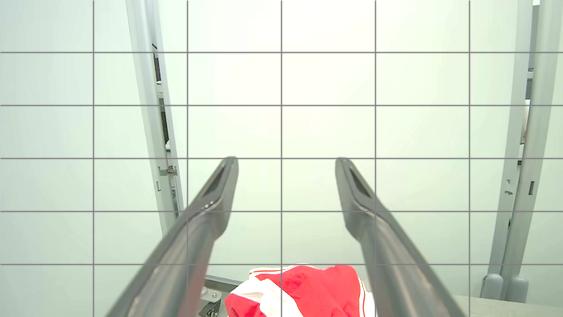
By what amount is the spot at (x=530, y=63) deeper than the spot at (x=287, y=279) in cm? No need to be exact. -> 13 cm
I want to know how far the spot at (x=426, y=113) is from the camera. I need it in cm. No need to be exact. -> 59 cm
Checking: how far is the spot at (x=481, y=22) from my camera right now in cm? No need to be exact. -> 51 cm
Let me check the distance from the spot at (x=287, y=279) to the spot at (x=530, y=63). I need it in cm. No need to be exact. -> 68 cm
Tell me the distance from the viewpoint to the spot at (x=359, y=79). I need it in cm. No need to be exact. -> 61 cm
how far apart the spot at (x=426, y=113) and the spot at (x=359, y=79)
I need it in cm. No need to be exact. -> 18 cm
